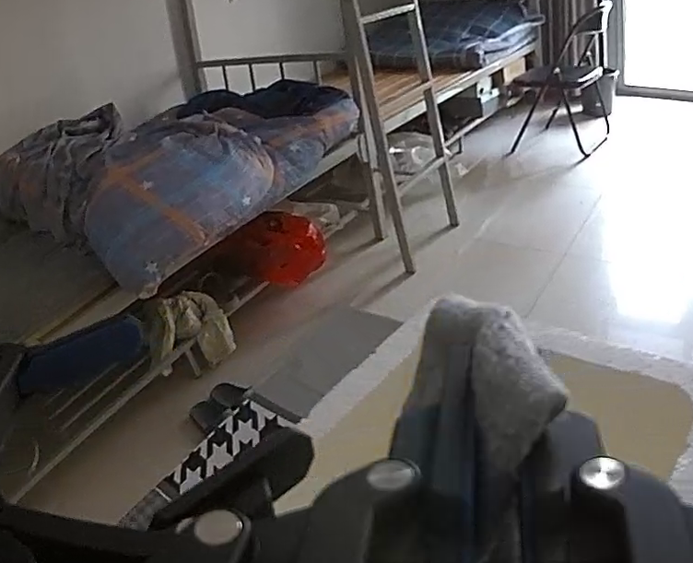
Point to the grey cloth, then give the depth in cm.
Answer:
[483,376], 9.7 cm

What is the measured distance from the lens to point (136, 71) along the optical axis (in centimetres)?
226.7

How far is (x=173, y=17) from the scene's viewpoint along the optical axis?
2.31 meters

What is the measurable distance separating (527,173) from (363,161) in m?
0.92

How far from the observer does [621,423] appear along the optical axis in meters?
0.24

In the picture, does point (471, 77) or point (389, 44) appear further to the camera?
point (389, 44)

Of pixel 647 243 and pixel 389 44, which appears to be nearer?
pixel 647 243

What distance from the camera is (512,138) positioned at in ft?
9.56

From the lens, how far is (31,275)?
1486 millimetres

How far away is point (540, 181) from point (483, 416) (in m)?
2.57

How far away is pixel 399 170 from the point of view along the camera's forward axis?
7.811ft

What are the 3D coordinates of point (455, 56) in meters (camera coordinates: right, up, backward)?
(0.542, 1.180, -2.770)

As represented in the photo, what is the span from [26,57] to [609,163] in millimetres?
2672

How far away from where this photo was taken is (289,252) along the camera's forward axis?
6.223 feet

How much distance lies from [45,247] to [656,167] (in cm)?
259.4

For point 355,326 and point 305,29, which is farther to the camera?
point 305,29

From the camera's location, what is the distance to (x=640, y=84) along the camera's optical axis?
324.2 centimetres

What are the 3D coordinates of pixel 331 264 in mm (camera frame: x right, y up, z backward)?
(-57, 61, -2133)
